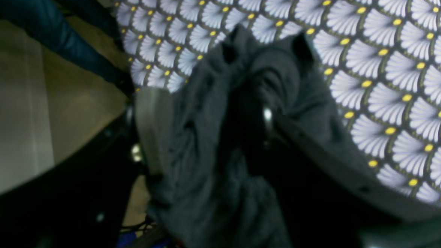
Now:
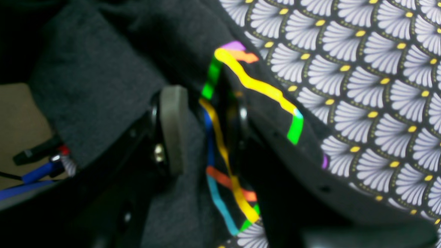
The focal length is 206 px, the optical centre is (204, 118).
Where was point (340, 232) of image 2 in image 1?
on the gripper
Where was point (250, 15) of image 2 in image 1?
[391, 147]
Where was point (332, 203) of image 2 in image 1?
on the gripper
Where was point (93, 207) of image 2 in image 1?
on the gripper
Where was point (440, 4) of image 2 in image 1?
out of view
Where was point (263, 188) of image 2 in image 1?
on the gripper
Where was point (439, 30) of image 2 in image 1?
out of view
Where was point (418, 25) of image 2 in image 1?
out of view
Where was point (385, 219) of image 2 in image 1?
on the gripper
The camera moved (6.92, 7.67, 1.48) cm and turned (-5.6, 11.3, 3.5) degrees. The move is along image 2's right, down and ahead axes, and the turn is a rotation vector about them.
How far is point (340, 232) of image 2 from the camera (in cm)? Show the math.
Match in image 1: it moves with the camera, so can't triangulate
Depth ≈ 4.1 cm
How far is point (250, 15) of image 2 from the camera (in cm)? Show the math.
Match in image 1: (391, 147)
Lens distortion: small
Without the rotation = (391, 147) rotated by (5.6, -11.3, -3.5) degrees = (327, 115)
Parallax in y = 115 - 15 = 100 px
Pixels from centre = 115 - 118 = -3 px
Depth = (focal length × move down - pixels from centre × move ahead) / parallax = (206 × 7.67 - (-3) × 1.48) / 100 = (1580.02 - (-4.44)) / 100 = 1584.46 / 100 = 15.8 cm
